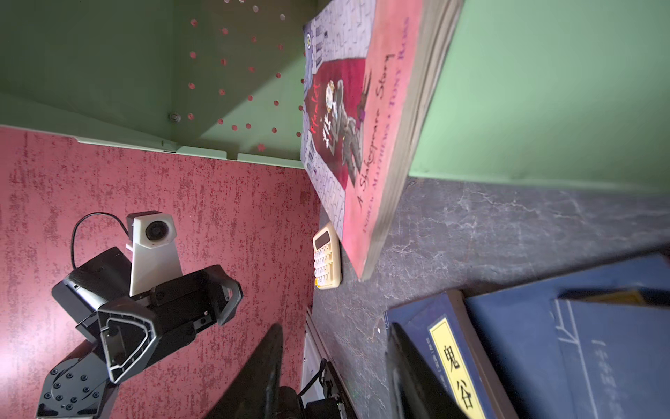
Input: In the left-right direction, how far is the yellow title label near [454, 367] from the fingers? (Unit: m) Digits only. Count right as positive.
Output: 0.096
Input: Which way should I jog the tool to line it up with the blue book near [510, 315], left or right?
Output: right
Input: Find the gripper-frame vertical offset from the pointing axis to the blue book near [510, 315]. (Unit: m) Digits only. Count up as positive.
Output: -0.049
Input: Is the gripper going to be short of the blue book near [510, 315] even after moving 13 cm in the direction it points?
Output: No.
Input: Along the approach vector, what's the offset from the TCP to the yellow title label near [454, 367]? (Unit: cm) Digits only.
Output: 5.0
